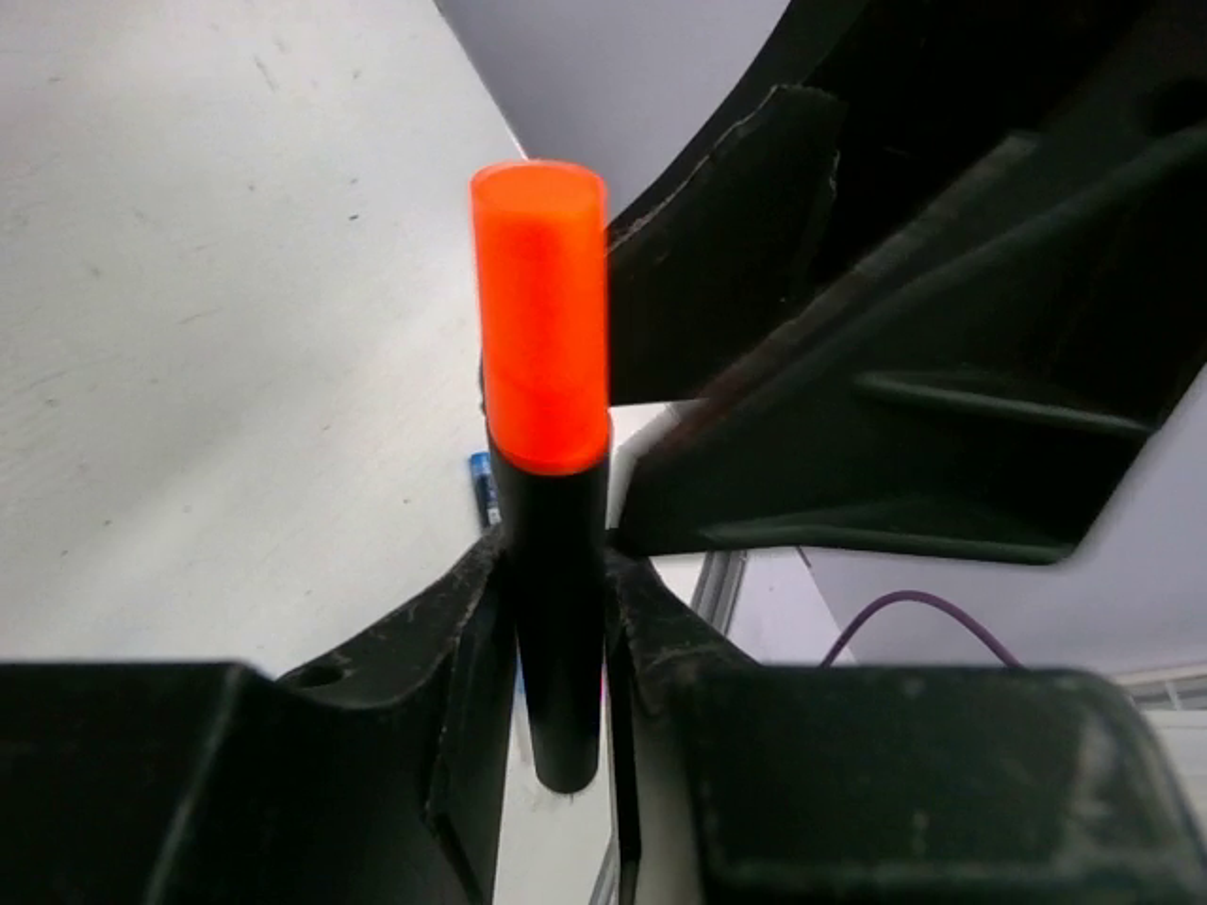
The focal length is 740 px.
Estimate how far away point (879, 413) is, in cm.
9.4
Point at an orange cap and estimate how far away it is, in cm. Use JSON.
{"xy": [538, 208], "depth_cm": 7.2}
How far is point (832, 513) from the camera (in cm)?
10.0
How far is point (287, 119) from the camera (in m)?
0.32
